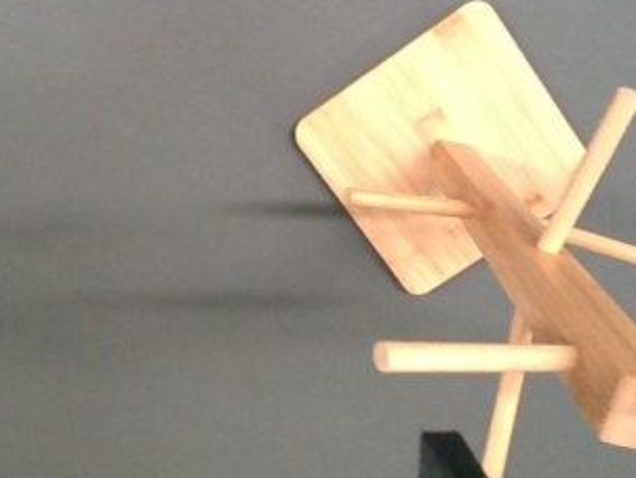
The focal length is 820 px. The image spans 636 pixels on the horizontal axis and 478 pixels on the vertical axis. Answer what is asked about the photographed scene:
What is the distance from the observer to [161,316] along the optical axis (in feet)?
2.06

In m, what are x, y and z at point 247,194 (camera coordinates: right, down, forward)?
(-0.053, -0.033, 0.599)

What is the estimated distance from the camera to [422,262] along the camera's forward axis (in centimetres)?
62.0

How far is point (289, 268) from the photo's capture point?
620mm

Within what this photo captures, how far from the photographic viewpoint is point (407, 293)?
63.3cm

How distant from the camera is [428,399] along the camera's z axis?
663 millimetres

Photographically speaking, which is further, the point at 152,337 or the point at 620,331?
the point at 152,337

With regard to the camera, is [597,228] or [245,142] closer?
[245,142]

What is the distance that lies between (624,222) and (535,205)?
70mm

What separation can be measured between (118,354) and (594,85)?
40.4 centimetres

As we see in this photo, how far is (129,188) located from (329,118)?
15.5 centimetres

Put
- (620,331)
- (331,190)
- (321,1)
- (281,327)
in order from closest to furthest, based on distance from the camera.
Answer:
1. (620,331)
2. (321,1)
3. (331,190)
4. (281,327)

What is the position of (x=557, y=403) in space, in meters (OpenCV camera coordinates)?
(0.183, 0.126, 0.670)

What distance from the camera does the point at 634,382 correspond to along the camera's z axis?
27.6cm

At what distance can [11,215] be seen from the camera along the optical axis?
1.945 feet

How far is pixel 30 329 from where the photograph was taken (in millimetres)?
623

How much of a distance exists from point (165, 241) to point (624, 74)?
348 millimetres

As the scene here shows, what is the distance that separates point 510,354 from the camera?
0.29 meters

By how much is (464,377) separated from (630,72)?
257 mm

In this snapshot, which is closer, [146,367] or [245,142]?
[245,142]

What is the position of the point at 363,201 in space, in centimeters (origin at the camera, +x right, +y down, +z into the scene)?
(2.3, -2.0, 43.2)

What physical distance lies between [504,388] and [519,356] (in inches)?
4.01

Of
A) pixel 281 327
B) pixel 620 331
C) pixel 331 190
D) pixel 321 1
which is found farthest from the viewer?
pixel 281 327
